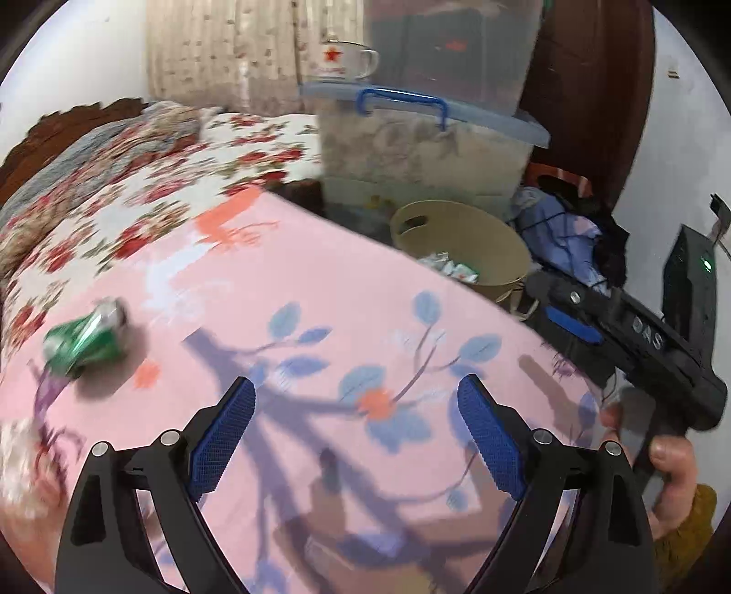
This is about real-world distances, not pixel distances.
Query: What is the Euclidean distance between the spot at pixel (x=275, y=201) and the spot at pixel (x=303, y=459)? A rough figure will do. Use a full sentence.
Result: The spot at pixel (x=275, y=201) and the spot at pixel (x=303, y=459) sit about 38 centimeters from each other.
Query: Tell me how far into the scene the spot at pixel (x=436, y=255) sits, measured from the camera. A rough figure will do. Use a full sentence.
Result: The camera is separated from the spot at pixel (x=436, y=255) by 49 centimeters.
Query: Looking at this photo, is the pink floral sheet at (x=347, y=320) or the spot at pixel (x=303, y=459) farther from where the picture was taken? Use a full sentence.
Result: Comparing how far the pink floral sheet at (x=347, y=320) and the spot at pixel (x=303, y=459) are from the camera, the farther is the pink floral sheet at (x=347, y=320).
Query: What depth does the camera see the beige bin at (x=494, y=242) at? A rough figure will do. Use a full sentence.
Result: By my estimate, the beige bin at (x=494, y=242) is 43 centimeters from the camera.
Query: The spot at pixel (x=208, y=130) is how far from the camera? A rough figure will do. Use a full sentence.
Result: The camera sees the spot at pixel (x=208, y=130) at a depth of 106 centimeters.
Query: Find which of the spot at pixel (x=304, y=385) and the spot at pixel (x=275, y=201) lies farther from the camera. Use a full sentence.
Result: In this photo, of the spot at pixel (x=304, y=385) and the spot at pixel (x=275, y=201), the more distant one is the spot at pixel (x=275, y=201).
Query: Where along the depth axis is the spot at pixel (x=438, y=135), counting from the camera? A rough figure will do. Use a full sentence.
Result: The z-distance from the camera to the spot at pixel (x=438, y=135) is 39 centimeters.
